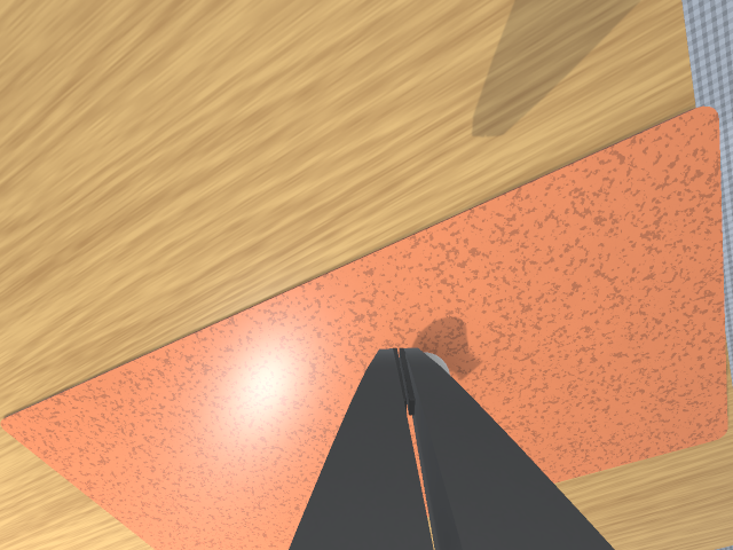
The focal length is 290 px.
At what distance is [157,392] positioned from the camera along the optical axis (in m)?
0.20

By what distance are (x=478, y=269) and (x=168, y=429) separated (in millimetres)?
242

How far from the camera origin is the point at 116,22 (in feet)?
0.41

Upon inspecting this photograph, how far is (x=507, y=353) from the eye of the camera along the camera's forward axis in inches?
7.18

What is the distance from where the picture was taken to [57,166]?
147 millimetres

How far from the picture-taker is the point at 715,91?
88.7 centimetres

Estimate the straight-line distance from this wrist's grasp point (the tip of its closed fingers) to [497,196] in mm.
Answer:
99

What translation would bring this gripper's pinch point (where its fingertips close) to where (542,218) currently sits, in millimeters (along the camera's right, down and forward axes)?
(80, -58, 47)

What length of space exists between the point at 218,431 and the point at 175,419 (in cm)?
3.1

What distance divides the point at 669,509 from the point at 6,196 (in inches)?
20.01

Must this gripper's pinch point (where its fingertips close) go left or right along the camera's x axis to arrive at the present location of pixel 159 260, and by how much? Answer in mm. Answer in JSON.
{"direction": "left", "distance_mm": 129}

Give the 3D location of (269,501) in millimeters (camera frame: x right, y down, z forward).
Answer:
(-80, 188, 240)

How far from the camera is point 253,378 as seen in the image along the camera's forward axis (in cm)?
19.3

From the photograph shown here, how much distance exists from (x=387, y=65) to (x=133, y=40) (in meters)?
0.11

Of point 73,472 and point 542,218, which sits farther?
point 73,472

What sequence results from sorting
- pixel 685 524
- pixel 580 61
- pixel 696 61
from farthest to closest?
pixel 696 61, pixel 685 524, pixel 580 61

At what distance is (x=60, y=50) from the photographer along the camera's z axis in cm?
12.9

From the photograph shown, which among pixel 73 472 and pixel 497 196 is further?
pixel 73 472

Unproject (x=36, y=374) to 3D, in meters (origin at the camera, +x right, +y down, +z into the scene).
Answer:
(-0.225, 0.067, 0.197)

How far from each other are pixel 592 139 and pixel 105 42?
0.23 meters

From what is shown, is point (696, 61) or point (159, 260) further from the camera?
point (696, 61)

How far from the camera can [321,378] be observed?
7.56 inches

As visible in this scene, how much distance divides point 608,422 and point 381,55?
26.8cm

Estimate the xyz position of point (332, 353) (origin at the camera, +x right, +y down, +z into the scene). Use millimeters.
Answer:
(-22, 50, 184)

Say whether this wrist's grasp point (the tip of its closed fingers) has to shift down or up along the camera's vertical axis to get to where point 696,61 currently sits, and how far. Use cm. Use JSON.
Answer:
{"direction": "up", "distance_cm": 66.3}

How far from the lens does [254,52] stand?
12.8 centimetres

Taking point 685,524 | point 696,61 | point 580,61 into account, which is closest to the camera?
point 580,61
